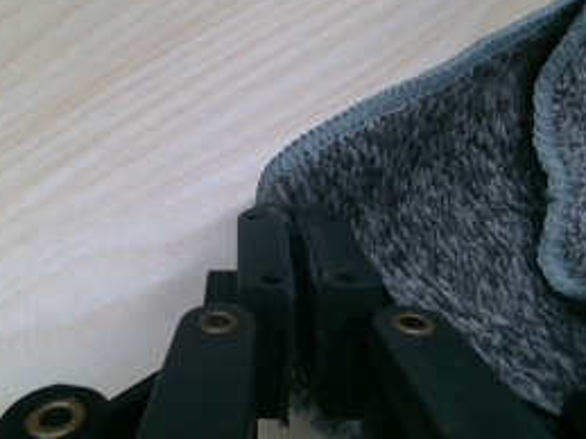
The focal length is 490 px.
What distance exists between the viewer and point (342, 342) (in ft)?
0.262

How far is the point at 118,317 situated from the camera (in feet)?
0.435

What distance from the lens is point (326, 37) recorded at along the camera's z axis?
181 mm

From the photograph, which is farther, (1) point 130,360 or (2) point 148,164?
(2) point 148,164

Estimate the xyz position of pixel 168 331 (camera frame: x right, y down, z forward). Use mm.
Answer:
(-34, 31, 132)

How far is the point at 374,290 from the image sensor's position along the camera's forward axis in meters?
0.079

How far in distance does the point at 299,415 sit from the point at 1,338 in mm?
84

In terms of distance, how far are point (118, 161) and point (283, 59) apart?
0.225 feet

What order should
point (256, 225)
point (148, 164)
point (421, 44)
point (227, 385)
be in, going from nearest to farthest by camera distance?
point (227, 385) < point (256, 225) < point (148, 164) < point (421, 44)

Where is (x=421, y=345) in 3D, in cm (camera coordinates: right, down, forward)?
(1.8, 1.7, 7.0)

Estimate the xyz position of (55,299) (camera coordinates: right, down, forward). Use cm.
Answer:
(-6.8, 2.3, 13.3)

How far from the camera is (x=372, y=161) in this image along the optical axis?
0.400 feet

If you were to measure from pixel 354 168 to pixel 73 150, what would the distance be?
3.69 inches

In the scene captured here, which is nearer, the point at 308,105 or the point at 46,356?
the point at 46,356

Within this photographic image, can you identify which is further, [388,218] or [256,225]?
[388,218]

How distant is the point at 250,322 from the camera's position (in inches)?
2.84

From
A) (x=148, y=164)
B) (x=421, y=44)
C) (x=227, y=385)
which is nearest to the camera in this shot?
(x=227, y=385)

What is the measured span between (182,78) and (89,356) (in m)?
0.098

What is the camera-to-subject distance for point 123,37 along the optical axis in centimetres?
17.7

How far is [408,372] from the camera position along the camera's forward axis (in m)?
0.064

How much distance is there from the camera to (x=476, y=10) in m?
0.190

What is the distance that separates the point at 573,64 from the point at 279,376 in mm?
138

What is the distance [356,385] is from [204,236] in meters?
0.077
